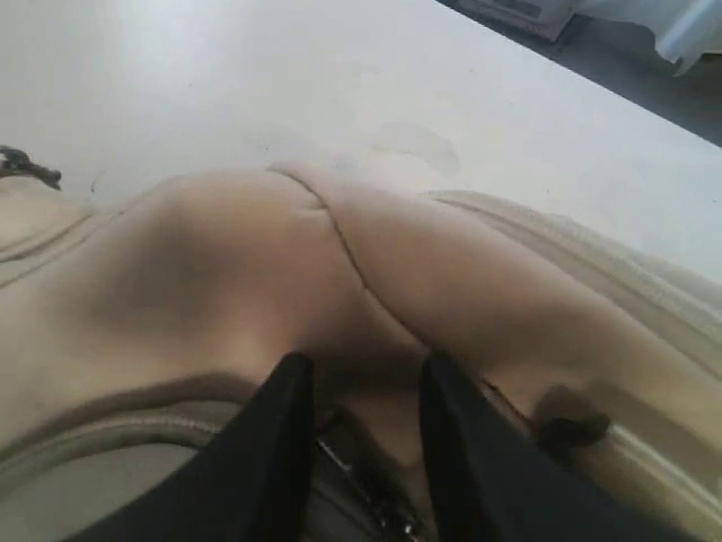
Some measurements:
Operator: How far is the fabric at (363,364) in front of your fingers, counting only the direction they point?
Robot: 0.2 inches
